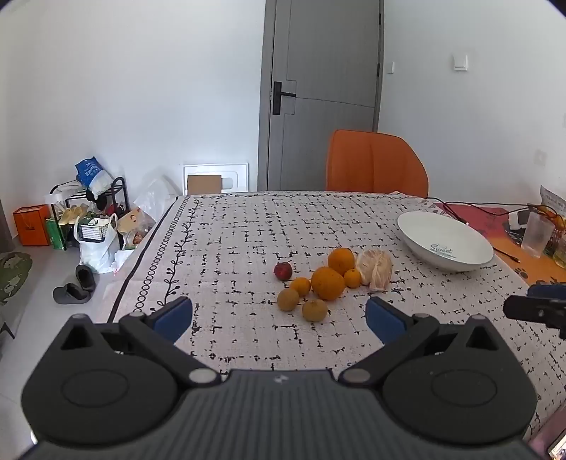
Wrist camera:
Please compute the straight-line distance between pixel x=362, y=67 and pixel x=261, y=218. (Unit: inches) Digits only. 67.5
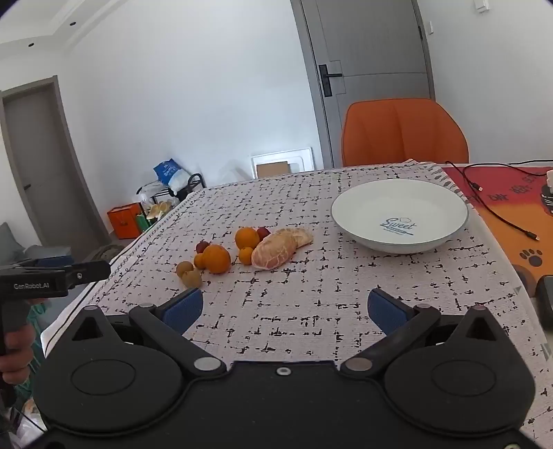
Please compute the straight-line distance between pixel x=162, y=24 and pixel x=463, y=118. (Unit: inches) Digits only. 90.2
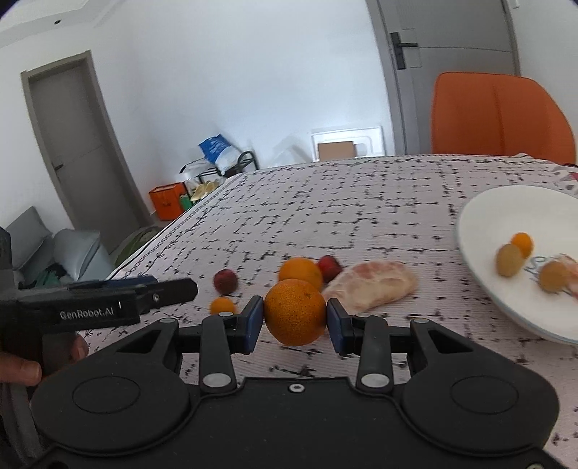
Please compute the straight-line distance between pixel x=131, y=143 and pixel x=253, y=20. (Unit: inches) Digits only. 68.3
